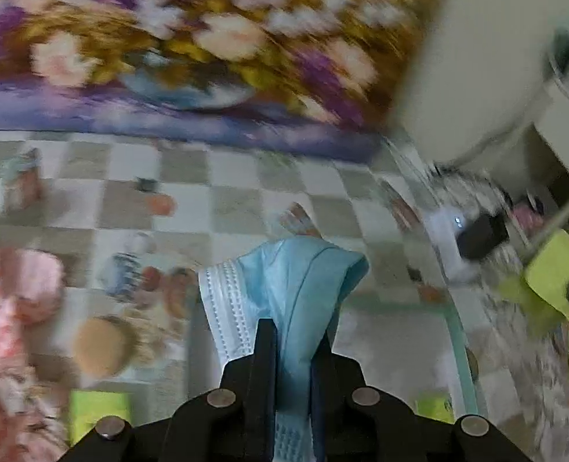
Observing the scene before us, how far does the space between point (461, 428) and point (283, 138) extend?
447 millimetres

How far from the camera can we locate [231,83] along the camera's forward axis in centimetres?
40.8

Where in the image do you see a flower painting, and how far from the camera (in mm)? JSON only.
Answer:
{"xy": [195, 2], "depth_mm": 329}

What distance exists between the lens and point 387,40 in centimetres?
40.6

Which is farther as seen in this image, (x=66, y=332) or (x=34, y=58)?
(x=34, y=58)

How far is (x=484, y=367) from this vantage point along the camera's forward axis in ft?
1.254

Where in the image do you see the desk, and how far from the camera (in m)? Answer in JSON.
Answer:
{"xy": [229, 199], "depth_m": 0.406}

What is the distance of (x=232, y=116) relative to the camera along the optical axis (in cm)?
43.9

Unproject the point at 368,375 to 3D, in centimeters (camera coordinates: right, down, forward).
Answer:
(8.3, 14.4, 32.7)

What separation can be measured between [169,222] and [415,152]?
43.4 cm

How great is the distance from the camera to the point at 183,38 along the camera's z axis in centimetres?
35.6

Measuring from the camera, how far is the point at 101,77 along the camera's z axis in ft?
1.175

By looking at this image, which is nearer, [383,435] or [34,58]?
[383,435]

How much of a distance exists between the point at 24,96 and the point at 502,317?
72.7 cm

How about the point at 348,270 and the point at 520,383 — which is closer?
the point at 348,270

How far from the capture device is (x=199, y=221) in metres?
0.374

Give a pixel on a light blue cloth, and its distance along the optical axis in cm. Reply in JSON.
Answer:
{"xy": [287, 286], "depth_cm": 11.7}

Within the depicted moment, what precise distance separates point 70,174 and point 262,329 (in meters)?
0.358

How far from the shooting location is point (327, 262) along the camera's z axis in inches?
4.55

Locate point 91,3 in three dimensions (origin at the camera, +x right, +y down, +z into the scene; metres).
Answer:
(-0.215, -0.255, 0.295)
